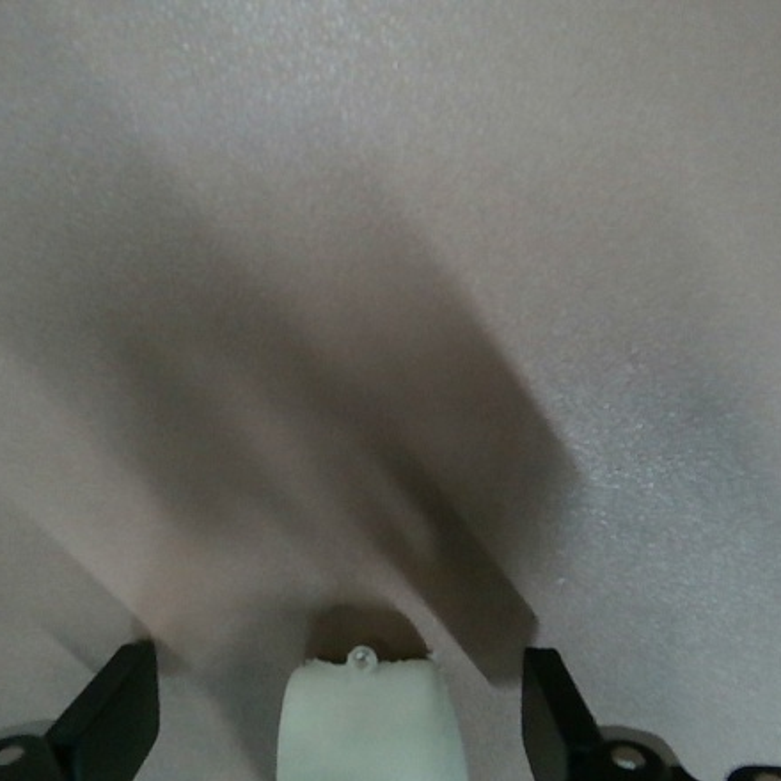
How far left or right should I steer the arm to line up with the bun located at (362,755)?

Right by 0.7 cm

